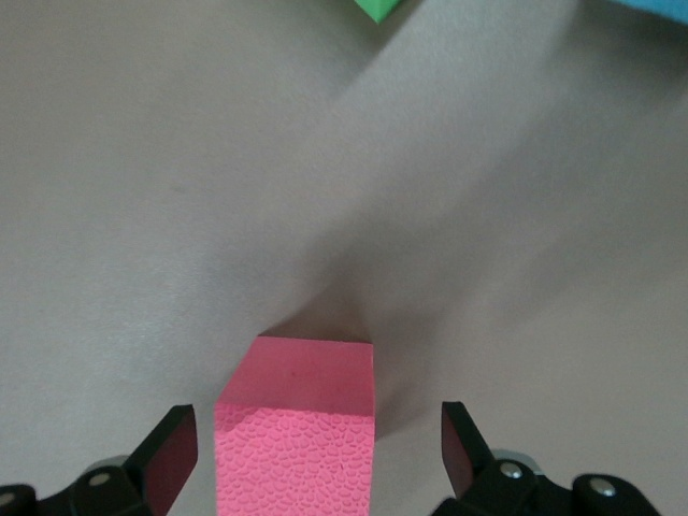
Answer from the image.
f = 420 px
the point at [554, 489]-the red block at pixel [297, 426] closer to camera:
the point at [554, 489]
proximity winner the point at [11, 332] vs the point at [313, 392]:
the point at [313, 392]
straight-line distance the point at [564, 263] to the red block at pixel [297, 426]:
140mm
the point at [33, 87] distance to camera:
188mm
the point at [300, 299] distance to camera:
203mm
